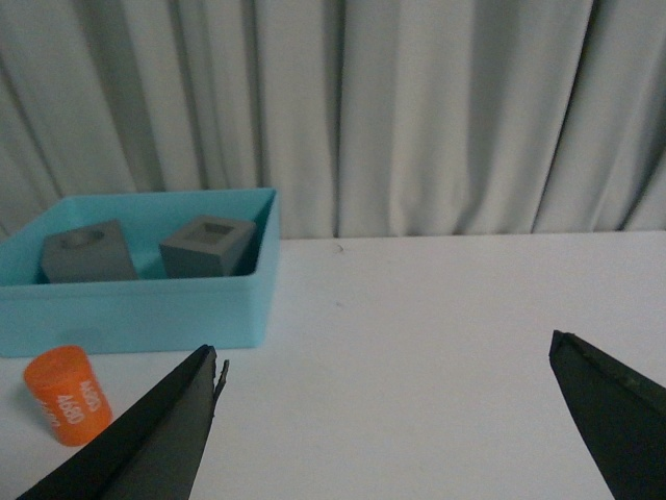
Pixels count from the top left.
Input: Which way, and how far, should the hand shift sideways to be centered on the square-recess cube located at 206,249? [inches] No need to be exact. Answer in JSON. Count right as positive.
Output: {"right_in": -6}
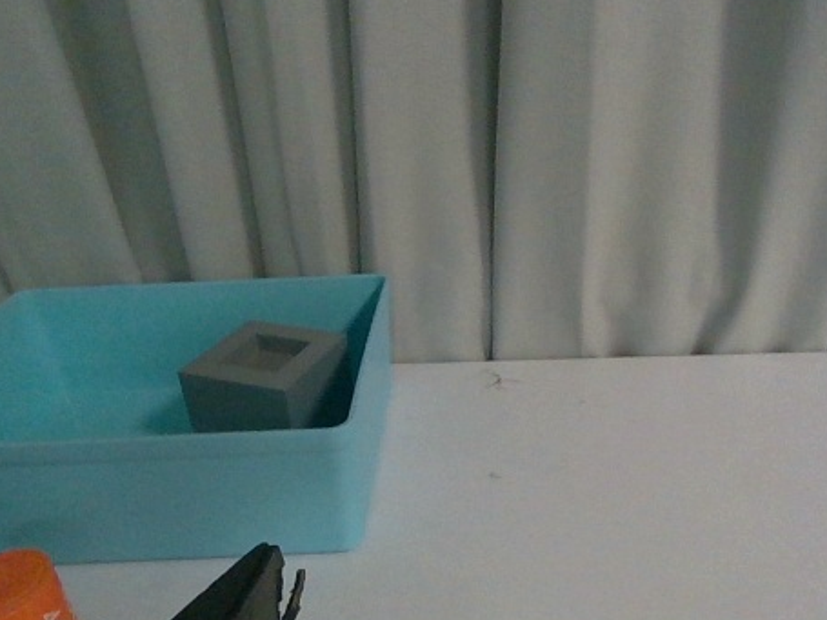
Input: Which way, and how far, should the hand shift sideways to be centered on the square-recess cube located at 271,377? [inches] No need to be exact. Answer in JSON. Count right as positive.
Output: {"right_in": -6}
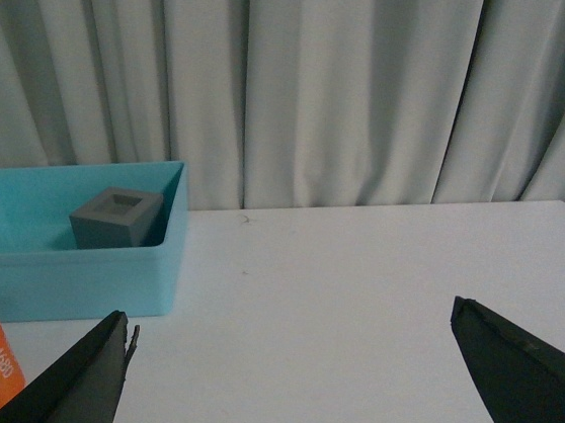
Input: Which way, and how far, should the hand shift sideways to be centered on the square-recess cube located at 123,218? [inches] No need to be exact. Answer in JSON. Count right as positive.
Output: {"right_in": -6}
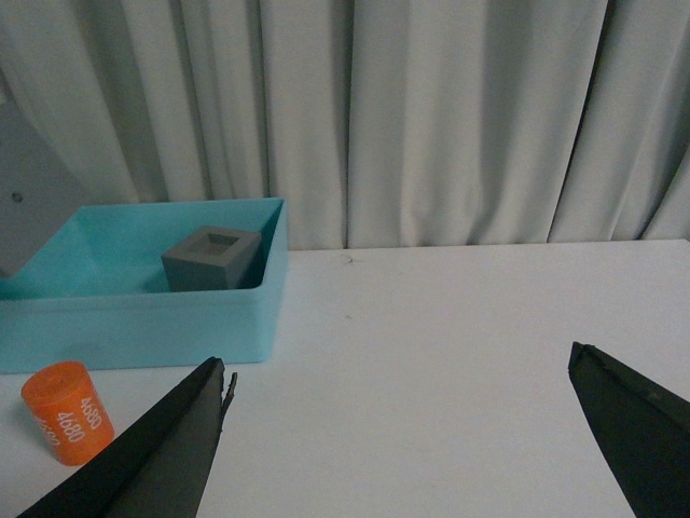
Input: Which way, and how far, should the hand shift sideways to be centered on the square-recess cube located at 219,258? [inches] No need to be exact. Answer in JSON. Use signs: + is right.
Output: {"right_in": -6}
